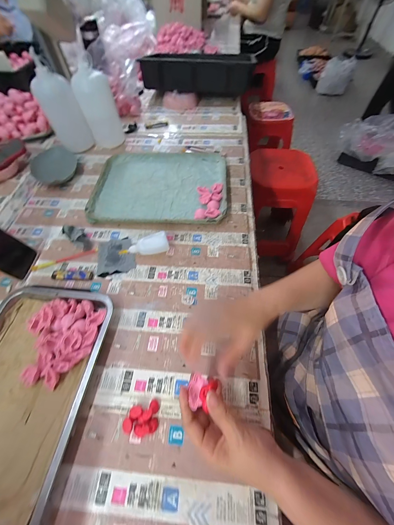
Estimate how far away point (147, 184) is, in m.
0.540
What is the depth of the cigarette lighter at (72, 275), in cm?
42.0
